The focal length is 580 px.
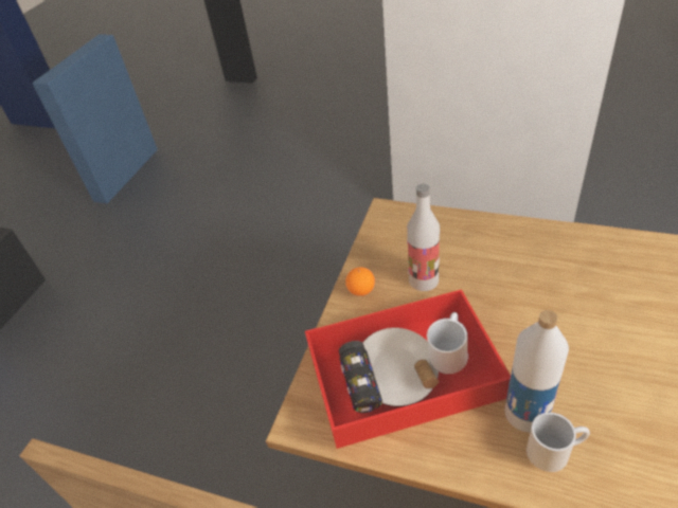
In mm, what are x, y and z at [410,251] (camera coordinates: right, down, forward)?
(173, -6, 1392)

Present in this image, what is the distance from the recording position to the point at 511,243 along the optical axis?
155.1 centimetres

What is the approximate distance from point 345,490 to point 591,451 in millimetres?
926

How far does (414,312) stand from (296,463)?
847 millimetres

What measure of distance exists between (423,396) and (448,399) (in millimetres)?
64

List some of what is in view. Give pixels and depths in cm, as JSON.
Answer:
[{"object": "mug", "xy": [447, 341], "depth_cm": 127.0}, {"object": "plate", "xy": [398, 364], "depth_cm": 127.0}, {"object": "cylinder", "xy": [426, 374], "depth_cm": 120.4}, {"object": "bottle", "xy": [535, 372], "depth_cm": 102.2}]

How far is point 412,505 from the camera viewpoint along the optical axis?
1.774 metres

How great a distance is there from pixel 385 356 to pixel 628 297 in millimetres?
610

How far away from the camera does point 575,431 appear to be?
107.7cm

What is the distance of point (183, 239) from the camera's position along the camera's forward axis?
2.801 metres

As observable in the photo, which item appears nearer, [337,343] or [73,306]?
[337,343]

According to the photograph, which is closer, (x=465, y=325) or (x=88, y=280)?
(x=465, y=325)

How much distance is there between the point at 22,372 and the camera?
2.317 m

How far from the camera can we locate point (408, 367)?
49.80 inches

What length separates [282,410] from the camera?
1.260m

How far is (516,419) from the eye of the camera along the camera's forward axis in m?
1.153

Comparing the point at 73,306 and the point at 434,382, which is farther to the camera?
the point at 73,306

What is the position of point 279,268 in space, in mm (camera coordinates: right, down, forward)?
(-269, 64, 2587)
